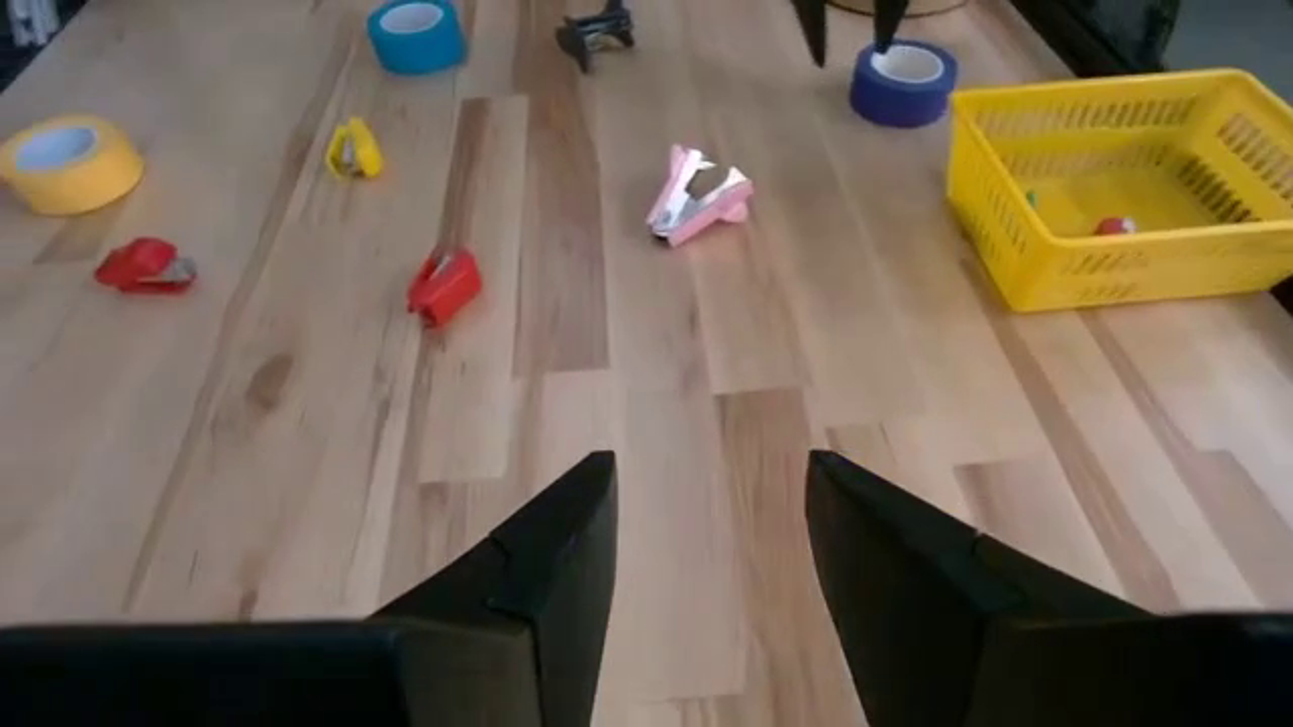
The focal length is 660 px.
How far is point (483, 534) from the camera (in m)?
0.249
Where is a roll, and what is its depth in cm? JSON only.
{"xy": [69, 160], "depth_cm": 37.8}
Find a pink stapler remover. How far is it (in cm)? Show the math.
Location: (683, 213)
Edges: (661, 189), (743, 218)
Apparent size = √((743 - 661)² + (218 - 189)²) = 87 px
Real size ≈ 4.6 cm
Distance from the camera = focal length · real size / apparent size = 660 · 4.6 / 87 = 34.9 cm
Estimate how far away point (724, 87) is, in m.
0.435
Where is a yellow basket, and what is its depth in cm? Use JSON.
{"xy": [1160, 150], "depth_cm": 35.2}
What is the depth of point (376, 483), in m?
0.263
